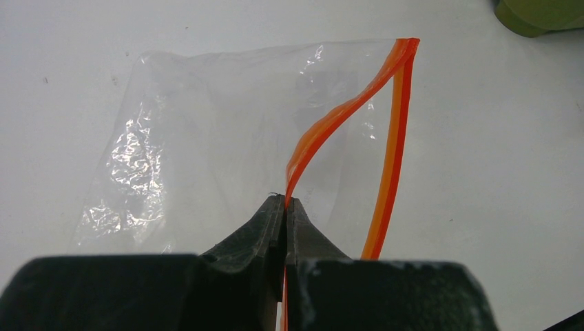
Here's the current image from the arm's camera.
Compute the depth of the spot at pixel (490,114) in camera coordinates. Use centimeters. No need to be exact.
about 37 cm
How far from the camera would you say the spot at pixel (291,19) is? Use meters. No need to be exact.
about 0.38 m
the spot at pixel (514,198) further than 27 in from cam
no
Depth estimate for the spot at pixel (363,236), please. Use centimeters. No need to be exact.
about 33 cm
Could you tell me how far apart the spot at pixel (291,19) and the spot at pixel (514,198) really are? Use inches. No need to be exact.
about 14 in
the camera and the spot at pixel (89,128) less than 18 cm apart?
no
